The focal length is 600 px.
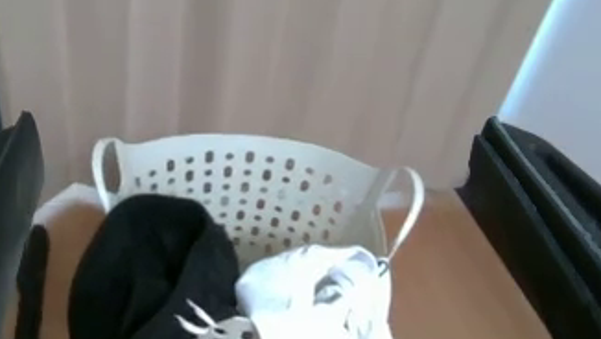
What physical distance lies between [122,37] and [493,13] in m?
0.700

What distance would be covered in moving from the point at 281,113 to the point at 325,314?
0.558m

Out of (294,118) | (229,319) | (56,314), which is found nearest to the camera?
(229,319)

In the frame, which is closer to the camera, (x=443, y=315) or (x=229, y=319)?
(x=229, y=319)

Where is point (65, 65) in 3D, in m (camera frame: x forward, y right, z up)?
(1.035, -0.426, 0.188)

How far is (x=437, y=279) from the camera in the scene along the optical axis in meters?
1.302

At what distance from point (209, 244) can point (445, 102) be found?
75.5cm

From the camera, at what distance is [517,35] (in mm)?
1250

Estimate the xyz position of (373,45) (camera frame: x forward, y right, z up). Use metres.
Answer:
(1.172, 0.131, 0.236)

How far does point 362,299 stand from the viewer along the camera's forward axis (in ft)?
2.486

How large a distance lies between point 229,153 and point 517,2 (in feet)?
2.053

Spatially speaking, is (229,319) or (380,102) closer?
(229,319)

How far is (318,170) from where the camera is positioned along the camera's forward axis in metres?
1.036

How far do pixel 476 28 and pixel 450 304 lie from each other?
546mm

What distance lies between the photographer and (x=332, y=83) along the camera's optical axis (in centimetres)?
120.7

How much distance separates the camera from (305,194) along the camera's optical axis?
1.066m

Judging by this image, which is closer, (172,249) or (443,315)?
(172,249)

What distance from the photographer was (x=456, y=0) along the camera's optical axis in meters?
1.157

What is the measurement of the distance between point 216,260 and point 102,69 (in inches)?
19.07

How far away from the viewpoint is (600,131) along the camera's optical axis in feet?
3.706

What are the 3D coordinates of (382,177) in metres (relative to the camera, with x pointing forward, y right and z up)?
(0.947, 0.120, -0.013)

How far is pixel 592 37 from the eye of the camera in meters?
1.133

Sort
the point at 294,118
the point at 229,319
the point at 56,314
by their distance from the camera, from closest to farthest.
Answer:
1. the point at 229,319
2. the point at 56,314
3. the point at 294,118
